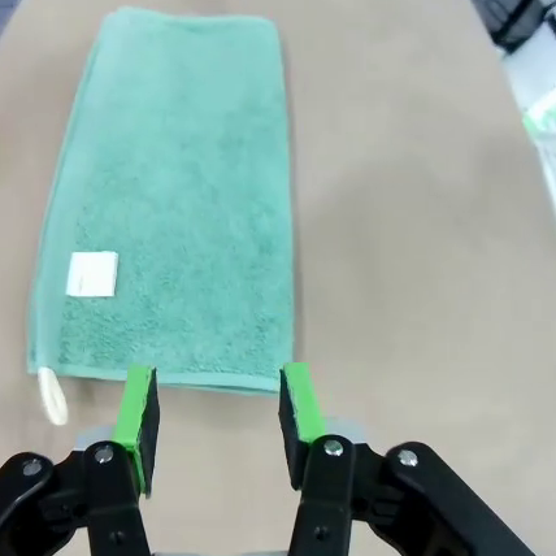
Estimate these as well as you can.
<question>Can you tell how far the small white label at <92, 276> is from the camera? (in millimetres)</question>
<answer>~301 mm</answer>
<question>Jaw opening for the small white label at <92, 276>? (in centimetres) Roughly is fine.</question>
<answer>~3 cm</answer>
